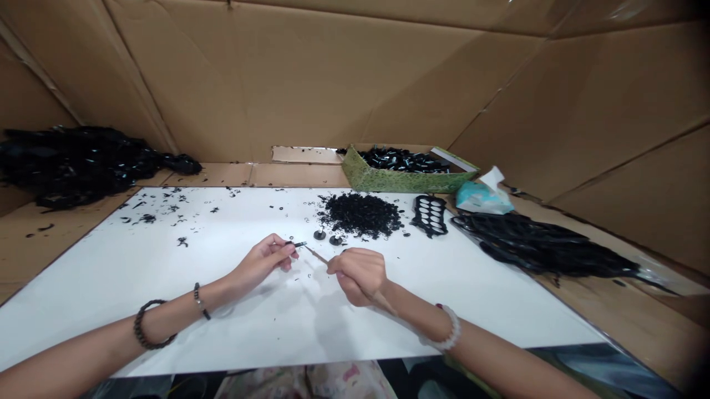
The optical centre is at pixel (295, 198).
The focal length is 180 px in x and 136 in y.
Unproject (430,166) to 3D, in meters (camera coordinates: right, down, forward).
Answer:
(0.389, -0.123, 0.505)

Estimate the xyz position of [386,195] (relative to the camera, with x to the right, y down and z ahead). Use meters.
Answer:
(0.267, -0.012, 0.514)

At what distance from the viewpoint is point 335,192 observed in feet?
1.67

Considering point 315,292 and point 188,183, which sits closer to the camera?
point 315,292

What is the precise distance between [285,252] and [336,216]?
0.20 metres

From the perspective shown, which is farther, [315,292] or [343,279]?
[315,292]

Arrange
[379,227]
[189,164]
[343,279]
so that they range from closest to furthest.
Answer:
[343,279] → [379,227] → [189,164]

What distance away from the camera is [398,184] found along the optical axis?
0.48 metres

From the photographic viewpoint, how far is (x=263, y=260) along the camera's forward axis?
250mm

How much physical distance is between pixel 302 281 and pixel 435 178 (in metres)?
0.47

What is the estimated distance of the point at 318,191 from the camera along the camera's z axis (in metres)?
0.50

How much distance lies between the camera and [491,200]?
42.9 centimetres

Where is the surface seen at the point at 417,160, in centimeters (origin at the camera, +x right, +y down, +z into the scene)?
(35.7, -15.0, 51.3)

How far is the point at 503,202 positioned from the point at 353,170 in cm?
37.0

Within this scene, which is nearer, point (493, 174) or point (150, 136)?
point (493, 174)

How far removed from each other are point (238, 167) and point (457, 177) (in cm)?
63.5

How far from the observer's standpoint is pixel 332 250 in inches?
13.33

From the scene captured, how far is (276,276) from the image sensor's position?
291 mm

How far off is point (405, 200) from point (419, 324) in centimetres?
38.6

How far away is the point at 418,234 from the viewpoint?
39.0cm

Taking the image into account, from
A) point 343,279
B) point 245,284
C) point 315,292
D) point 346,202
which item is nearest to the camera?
point 343,279

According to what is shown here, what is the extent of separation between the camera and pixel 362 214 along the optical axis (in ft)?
1.31

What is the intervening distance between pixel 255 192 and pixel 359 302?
38.3cm
